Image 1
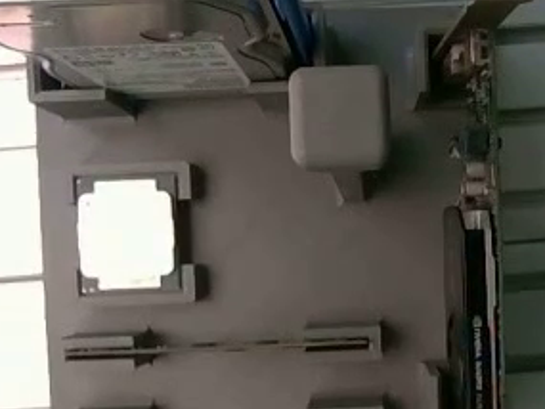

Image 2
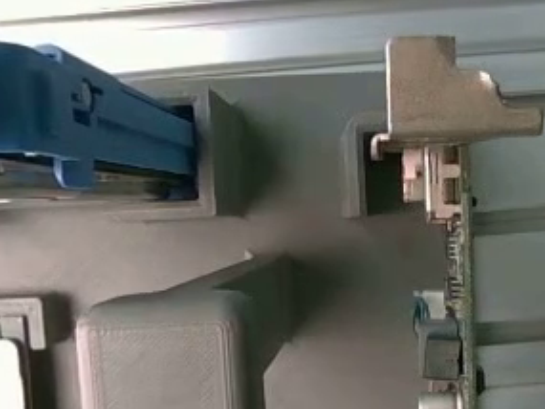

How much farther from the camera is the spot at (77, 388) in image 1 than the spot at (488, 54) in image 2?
111 mm
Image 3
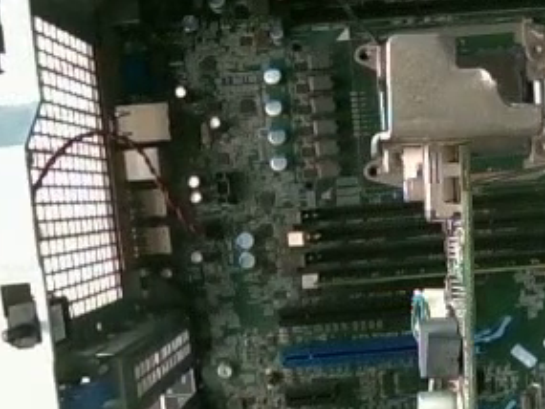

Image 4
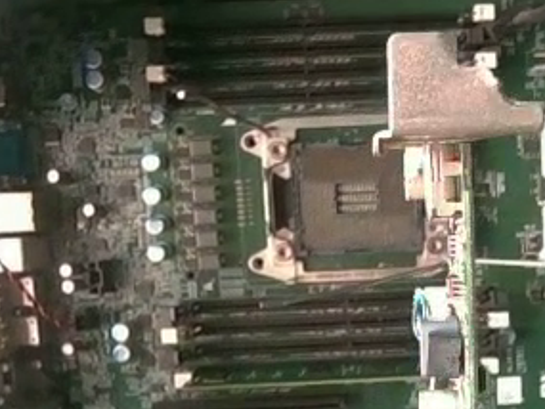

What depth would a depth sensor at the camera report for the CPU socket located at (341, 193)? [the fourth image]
348 mm
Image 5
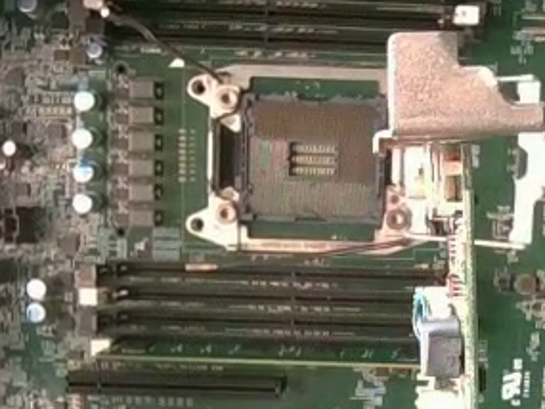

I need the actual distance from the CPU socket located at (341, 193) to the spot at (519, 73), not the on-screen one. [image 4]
99 mm
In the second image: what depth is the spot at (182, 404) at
126 mm
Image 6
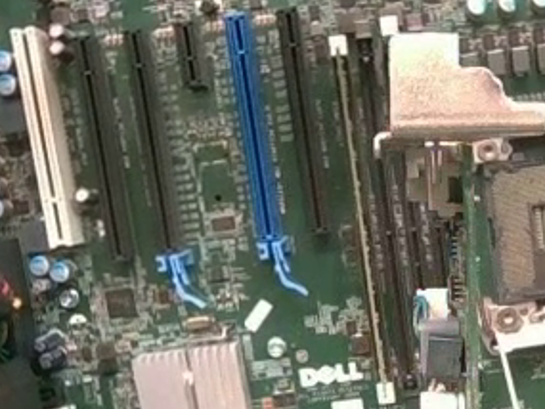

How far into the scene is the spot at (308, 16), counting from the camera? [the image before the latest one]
313 mm
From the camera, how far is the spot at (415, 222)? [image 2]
259 mm
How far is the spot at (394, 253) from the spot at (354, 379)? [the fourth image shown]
61 mm
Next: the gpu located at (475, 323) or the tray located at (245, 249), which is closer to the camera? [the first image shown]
The gpu
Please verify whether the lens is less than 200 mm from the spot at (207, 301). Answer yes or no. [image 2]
Yes
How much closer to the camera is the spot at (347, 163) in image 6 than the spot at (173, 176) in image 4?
49 mm
